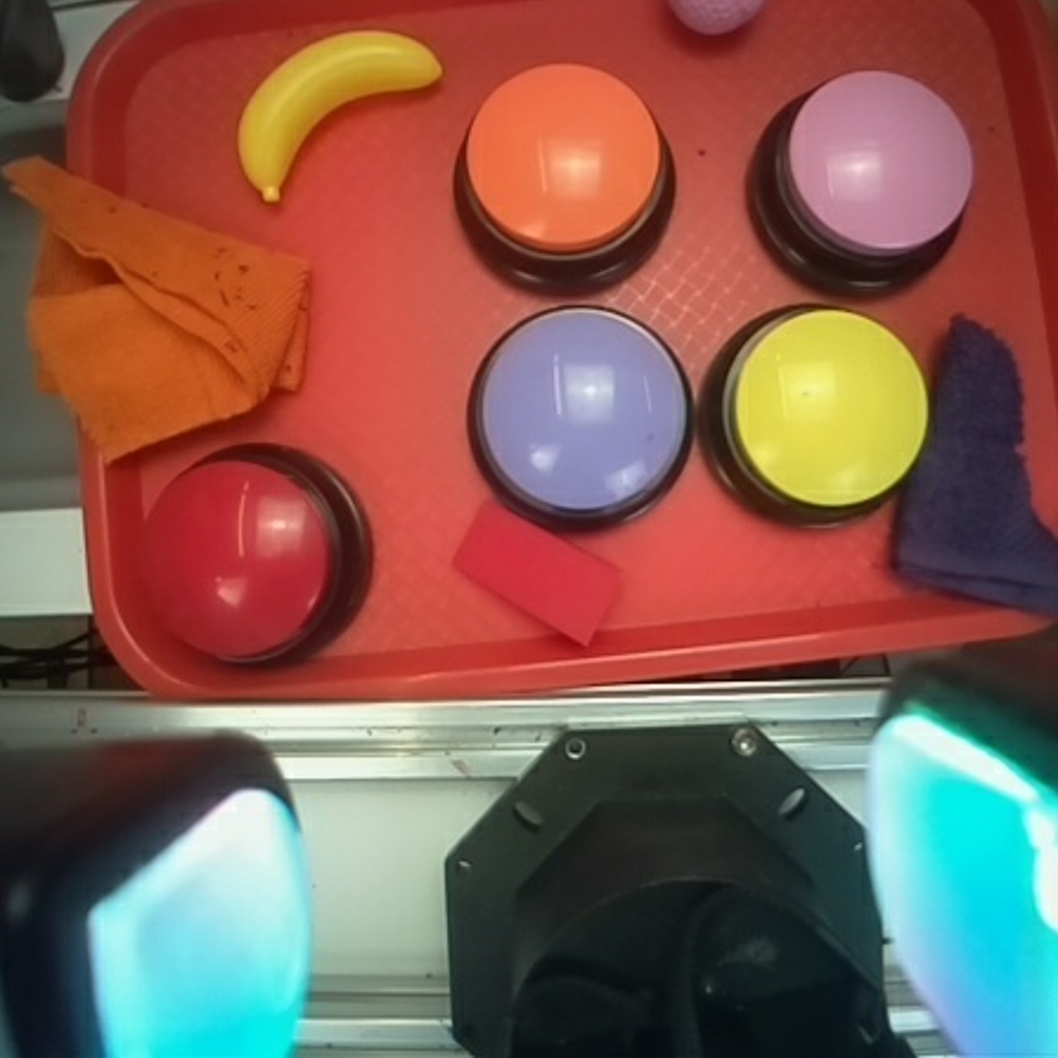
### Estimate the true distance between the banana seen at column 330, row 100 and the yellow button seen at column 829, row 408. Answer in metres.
around 0.225 m

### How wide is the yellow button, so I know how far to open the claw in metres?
around 0.072 m

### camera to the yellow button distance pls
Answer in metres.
around 0.274 m

